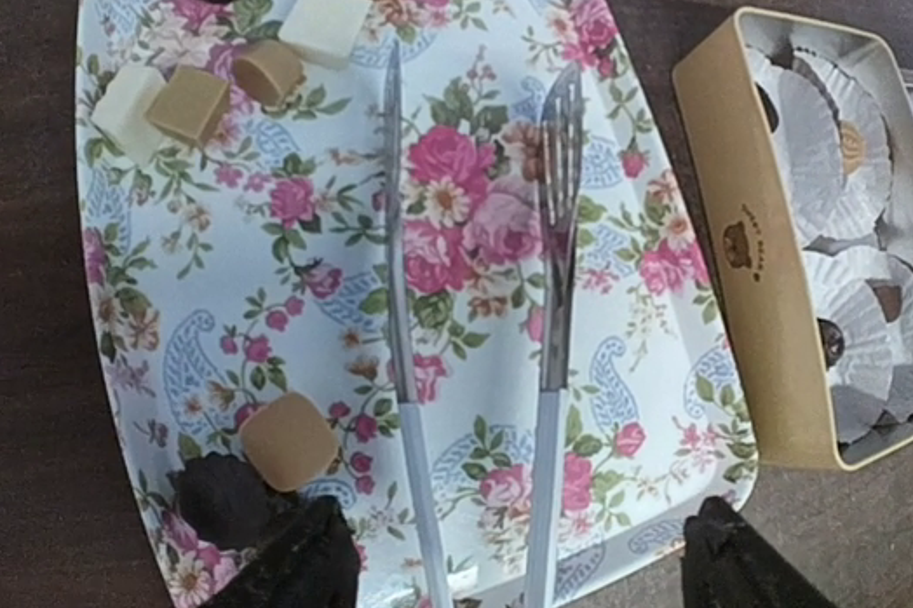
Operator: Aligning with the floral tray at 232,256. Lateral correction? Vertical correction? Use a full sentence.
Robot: To line the gripper up with the floral tray at 232,256, it should move 9.6 centimetres left and 0.3 centimetres up.
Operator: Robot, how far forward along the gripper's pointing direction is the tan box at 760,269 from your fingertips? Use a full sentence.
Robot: In the gripper's forward direction, the gap from the tips to the tan box at 760,269 measures 12.6 centimetres.
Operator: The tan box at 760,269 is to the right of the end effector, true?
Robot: yes
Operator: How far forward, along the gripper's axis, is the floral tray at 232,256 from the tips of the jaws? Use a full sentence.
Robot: Only counting the approach direction, the floral tray at 232,256 is forward of the fingertip plane by 9.5 centimetres.
